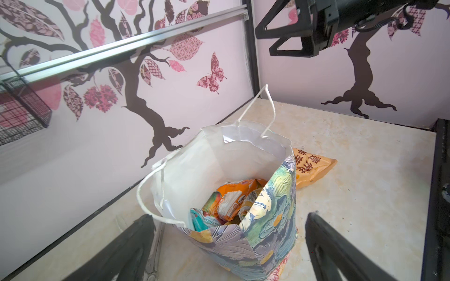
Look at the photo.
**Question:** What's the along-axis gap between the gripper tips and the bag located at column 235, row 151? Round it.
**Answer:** 9 in

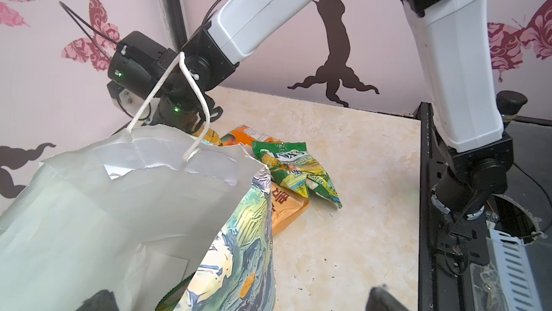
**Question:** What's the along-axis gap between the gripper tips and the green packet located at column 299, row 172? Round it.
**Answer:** 13 in

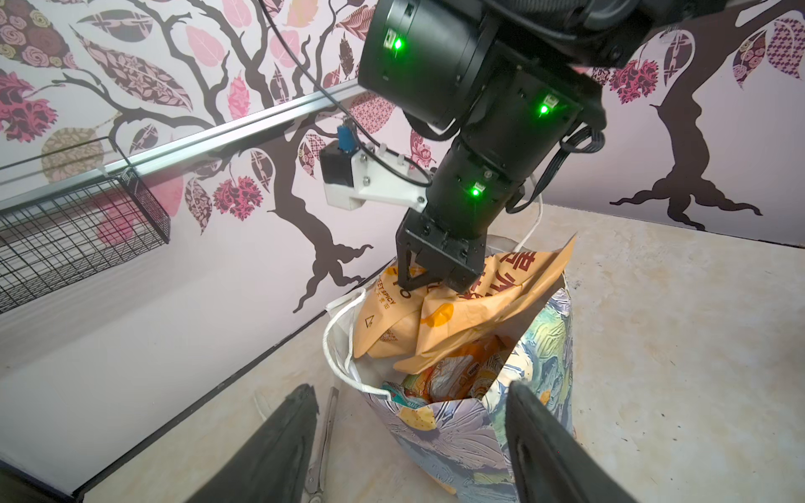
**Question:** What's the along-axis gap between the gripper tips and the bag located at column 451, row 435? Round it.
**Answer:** 2 in

